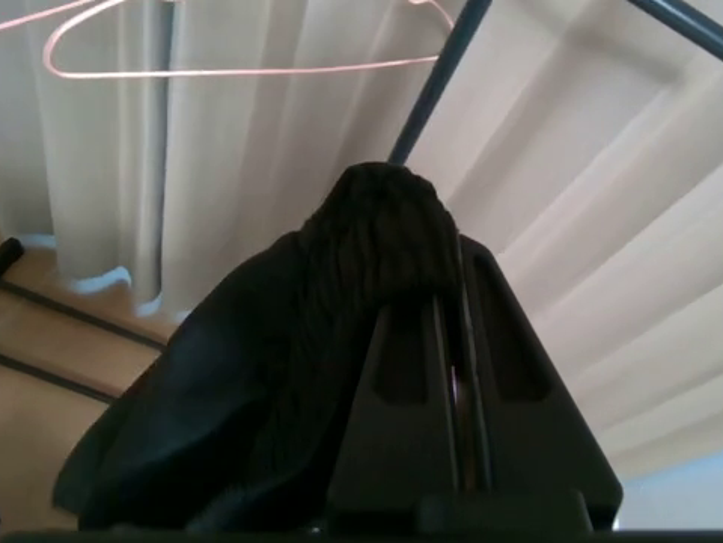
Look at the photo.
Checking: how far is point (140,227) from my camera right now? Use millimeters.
approximately 1093 mm

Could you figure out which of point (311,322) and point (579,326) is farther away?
point (579,326)

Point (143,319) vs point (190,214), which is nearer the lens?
point (190,214)

